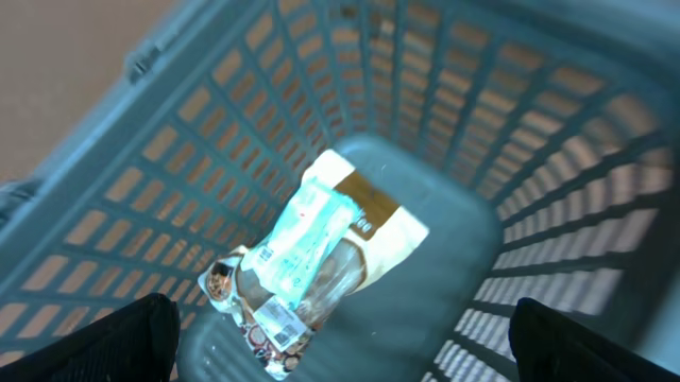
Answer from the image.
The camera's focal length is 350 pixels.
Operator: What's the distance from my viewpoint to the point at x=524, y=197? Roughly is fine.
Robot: roughly 0.31 meters
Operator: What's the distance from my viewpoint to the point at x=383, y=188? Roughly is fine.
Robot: roughly 0.41 meters
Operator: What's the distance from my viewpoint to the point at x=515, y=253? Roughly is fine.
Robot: roughly 0.31 meters
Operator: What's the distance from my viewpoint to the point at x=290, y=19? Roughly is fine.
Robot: roughly 0.25 meters
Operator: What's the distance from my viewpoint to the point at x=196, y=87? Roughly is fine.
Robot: roughly 0.23 meters
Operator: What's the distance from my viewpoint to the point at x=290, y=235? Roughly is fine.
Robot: roughly 0.35 meters
